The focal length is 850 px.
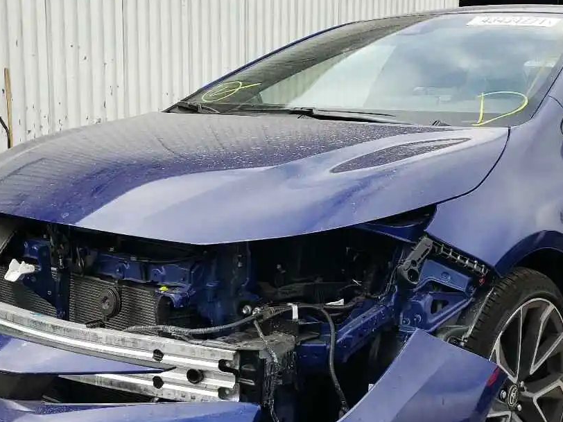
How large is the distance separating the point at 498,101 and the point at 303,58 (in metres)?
1.01

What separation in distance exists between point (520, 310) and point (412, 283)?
41 cm

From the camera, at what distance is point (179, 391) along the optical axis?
180cm

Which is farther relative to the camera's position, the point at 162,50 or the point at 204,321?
the point at 162,50

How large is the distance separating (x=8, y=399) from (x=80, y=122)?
656 cm

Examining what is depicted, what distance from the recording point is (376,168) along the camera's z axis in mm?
2055

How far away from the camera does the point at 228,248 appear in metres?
2.02

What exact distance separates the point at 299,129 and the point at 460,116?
1.66ft

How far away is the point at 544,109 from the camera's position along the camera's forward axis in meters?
2.55

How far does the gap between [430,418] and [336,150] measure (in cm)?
74

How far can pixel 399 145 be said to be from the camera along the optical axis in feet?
7.39

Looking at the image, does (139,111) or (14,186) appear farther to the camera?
(139,111)

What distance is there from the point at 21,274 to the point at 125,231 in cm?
49

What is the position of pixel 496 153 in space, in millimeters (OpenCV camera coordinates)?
(583, -156, 2286)

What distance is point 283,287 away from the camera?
2.08m

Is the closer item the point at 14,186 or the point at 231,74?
the point at 14,186

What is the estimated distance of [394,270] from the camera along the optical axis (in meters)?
2.04

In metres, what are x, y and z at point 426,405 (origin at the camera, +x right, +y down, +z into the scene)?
(0.31, 0.42, 1.79)

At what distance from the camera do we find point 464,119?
2.57 m

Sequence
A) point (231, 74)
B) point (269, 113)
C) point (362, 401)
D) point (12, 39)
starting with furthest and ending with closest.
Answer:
point (12, 39)
point (231, 74)
point (269, 113)
point (362, 401)

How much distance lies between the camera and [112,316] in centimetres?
210

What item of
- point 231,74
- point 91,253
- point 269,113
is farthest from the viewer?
point 231,74

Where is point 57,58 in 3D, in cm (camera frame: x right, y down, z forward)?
(-201, -136, 791)
